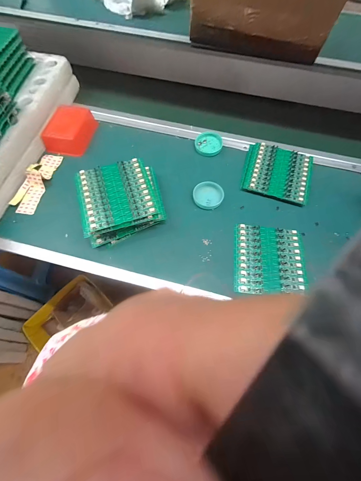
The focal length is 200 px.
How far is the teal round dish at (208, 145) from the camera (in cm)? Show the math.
Edge pixels: (194, 144), (222, 144)
Actual size ≈ 7.1 cm
Apparent size = 222 - 194 = 28 px
Depth = focal length · actual size / apparent size = 200 · 7.1 / 28 = 50.7 cm
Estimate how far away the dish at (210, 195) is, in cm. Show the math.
Edge pixels: (192, 195), (224, 195)
Actual size ≈ 7.0 cm
Apparent size = 224 - 192 = 32 px
Depth = focal length · actual size / apparent size = 200 · 7.0 / 32 = 43.8 cm
